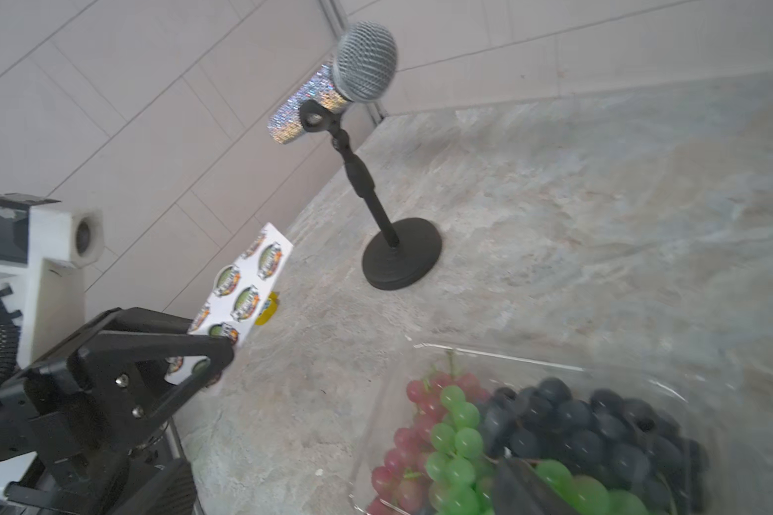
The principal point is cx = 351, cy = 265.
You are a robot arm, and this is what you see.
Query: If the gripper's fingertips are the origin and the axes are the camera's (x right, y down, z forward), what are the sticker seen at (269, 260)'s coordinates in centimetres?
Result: -4.6, -6.4, 11.3
